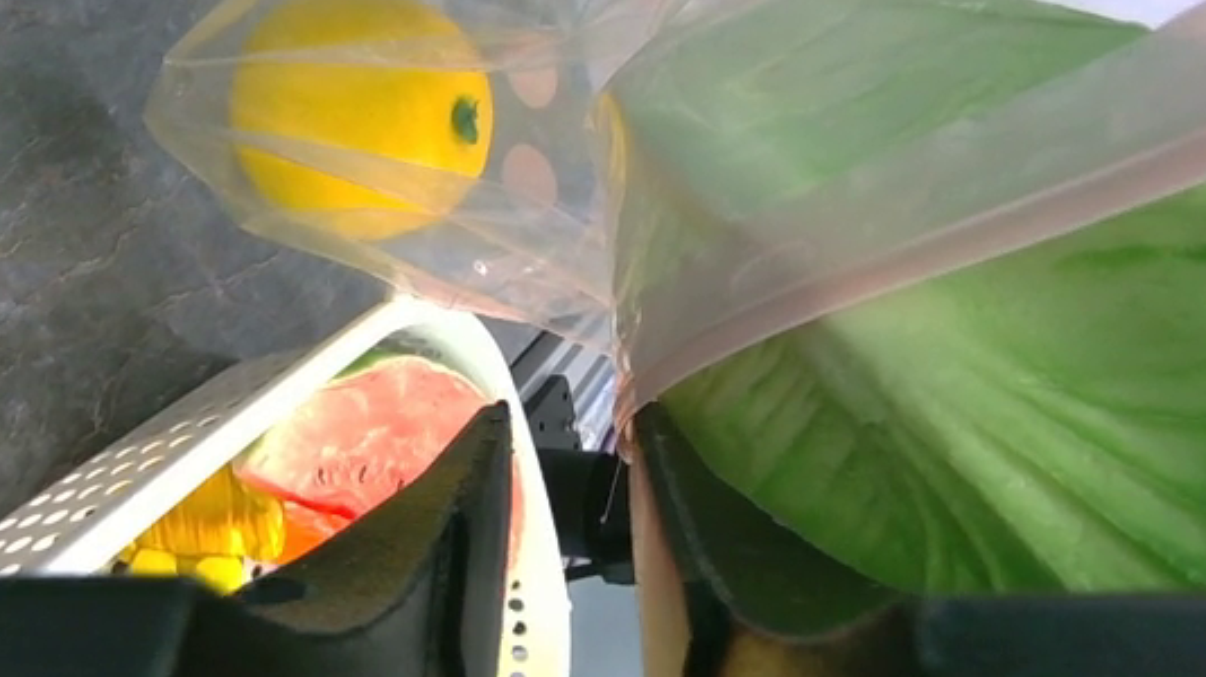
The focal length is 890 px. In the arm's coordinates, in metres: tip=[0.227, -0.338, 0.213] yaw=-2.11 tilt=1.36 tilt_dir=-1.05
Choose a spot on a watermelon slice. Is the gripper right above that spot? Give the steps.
Watermelon slice: pixel (369, 434)
Spot straight below the gripper: (570, 425)
Error right in the picture ≈ 0.108 m (measured parallel to the ground, though from here the point appears left of the landing spot)
Error up in the picture ≈ -0.001 m
Picture right, in the arm's axes = (cos(yaw), sin(yaw)) = (cos(-2.11), sin(-2.11)) = (-0.513, -0.858)
Picture up, in the arm's axes = (-sin(yaw), cos(yaw)) = (0.858, -0.513)
Move = error right × picture right + error up × picture up = 0.108 × (-0.513, -0.858) + (-0.001) × (0.858, -0.513) = (-0.056, -0.092) m
New position = tip + move = (0.227, -0.338) + (-0.056, -0.092) = (0.171, -0.430) m
Distance to move = √((-0.056)² + (-0.092)²) = 0.108 m
Lined up (within 0.02 m)? 0.108 ≥ 0.02, so no
